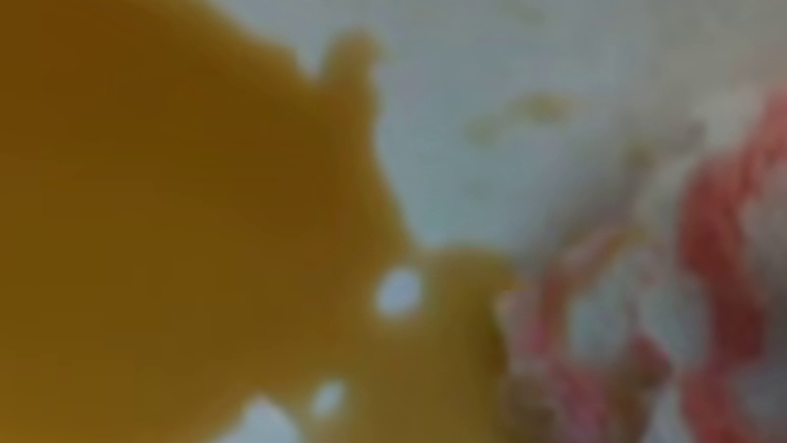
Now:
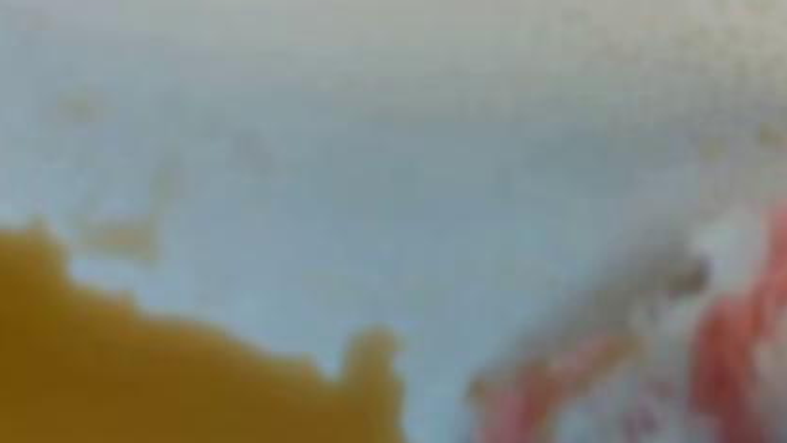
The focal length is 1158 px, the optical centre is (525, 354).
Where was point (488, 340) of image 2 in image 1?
[464, 232]
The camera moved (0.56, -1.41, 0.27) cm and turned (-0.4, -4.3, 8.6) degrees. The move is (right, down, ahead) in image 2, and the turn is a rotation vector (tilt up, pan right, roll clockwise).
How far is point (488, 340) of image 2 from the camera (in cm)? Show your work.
In image 1: (464, 232)
Lens distortion: small
Without the rotation = (464, 232) rotated by (0.4, 4.3, -8.6) degrees = (532, 228)
Disparity in y = 228 - 340 = -112 px
Pixels from centre = 228 - 354 = -126 px
Depth = (focal length × move down - pixels from centre × move ahead) / disparity = (1158 × (-1.41) - (-126) × 0.27) / (-112) = (-1632.78 - (-34.02)) / (-112) = -1598.76 / (-112) = 14.3 cm
